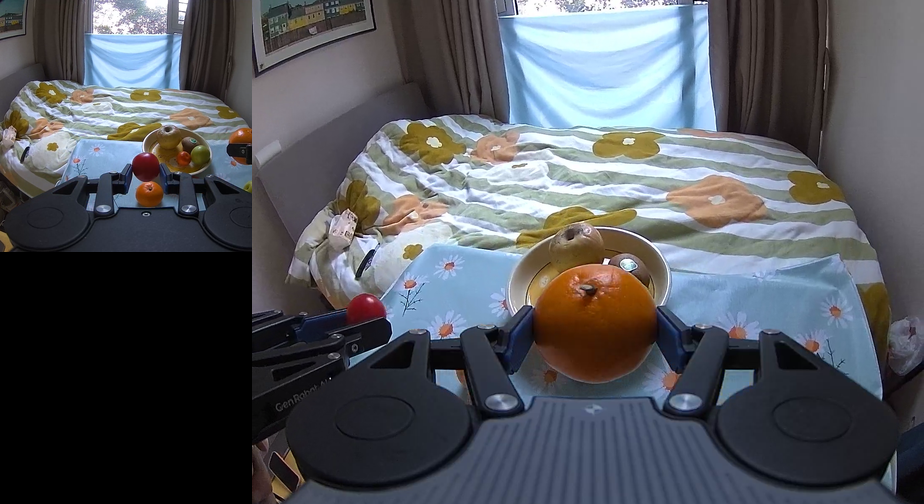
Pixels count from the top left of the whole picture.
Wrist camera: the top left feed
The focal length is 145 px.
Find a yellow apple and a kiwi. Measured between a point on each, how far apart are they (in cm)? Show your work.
Yellow apple: at (169, 136), depth ≈ 39.5 cm
Kiwi: at (191, 143), depth ≈ 40.4 cm
Offset across the image ≈ 7.1 cm
Depth offset = 40.4 - 39.5 = 0.9 cm
Straight-line distance = sqrt(offset across the image^2 + depth offset^2) = sqrt(7.1^2 + 0.9^2) = 7.2 cm
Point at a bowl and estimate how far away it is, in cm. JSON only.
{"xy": [148, 139], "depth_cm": 43.6}
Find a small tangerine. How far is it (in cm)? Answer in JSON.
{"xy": [184, 158], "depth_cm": 36.6}
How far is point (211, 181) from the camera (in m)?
0.089
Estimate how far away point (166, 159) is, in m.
0.399
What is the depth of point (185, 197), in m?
0.072
